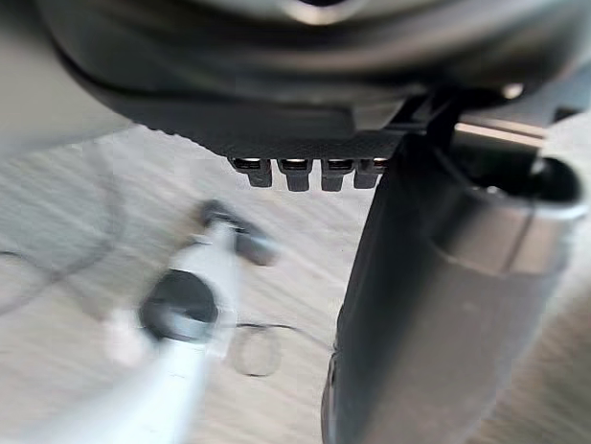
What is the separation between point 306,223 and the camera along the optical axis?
0.62 metres

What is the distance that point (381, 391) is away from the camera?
5.8 cm

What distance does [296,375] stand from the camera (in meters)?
0.71

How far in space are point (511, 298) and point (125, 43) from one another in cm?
7.3

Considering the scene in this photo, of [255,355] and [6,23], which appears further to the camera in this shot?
[255,355]

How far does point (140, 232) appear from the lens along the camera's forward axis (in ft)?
1.96

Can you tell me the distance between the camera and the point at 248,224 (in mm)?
602

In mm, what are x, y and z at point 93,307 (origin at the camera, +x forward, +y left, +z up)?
(624, 431, -183)

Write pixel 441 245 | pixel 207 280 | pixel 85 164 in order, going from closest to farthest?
1. pixel 441 245
2. pixel 207 280
3. pixel 85 164

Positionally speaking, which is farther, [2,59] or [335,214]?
[335,214]

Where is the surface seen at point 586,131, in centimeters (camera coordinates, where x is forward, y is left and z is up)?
(60.8, -65.1, 20.2)

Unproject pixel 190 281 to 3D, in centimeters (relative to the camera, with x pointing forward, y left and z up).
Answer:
(33.9, 12.3, -7.0)

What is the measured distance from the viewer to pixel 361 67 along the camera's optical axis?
1.70 inches

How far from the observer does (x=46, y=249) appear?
591 mm

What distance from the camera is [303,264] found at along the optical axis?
638 millimetres

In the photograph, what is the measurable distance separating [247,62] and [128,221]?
635mm

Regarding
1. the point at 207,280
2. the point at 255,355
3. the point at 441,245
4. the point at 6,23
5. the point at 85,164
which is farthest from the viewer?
the point at 255,355

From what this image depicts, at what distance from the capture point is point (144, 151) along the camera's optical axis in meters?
0.56

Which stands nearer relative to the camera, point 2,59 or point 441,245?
point 441,245

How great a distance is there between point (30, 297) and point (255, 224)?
1.610 feet

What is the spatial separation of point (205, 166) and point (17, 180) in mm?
337

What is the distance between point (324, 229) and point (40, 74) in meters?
0.56

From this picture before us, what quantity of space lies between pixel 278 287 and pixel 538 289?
2.044 ft
